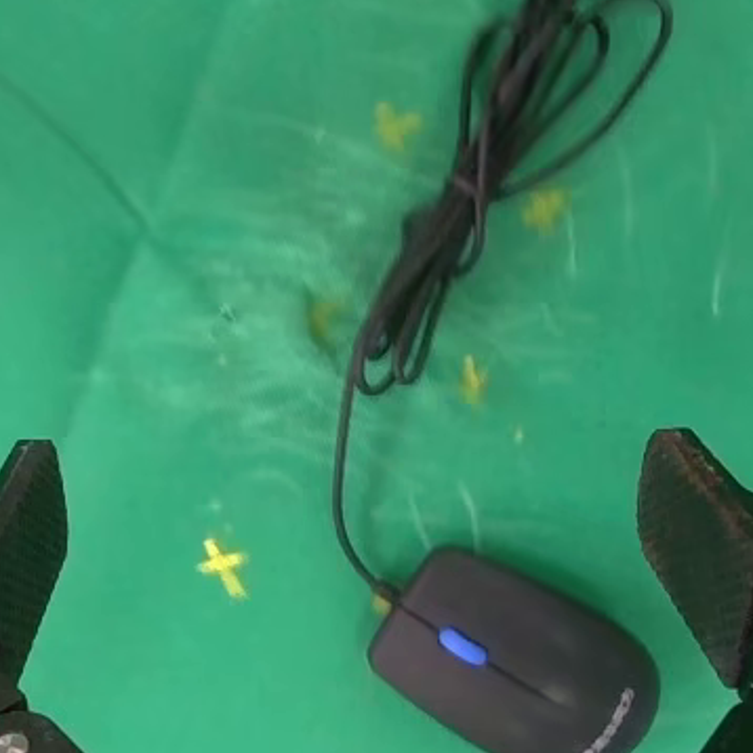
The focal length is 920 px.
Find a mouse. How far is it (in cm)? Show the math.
Position in the image: (531, 676)
Opposite edges: (395, 597), (640, 737)
Size in pixels = sqrt((640 - 395)**2 + (737 - 597)**2) = 282 px
Physical size ~ 9.9 cm
Distance = focal length * physical size / size in pixels = 920 * 9.9 / 282 = 32.3 cm
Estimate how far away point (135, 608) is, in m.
0.286
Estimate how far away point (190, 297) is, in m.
0.265
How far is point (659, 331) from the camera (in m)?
0.304
